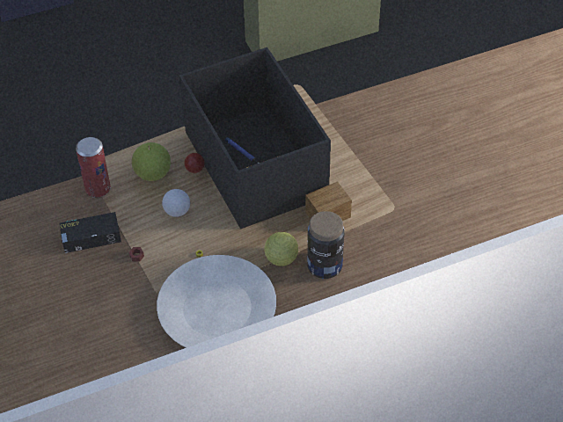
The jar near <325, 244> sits 6.7 ft from the camera.
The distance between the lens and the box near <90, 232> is 7.1 ft.
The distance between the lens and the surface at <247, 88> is 7.8 ft.
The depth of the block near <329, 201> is 7.2 ft.
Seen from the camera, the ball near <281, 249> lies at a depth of 6.9 ft.
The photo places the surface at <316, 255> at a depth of 6.8 ft.
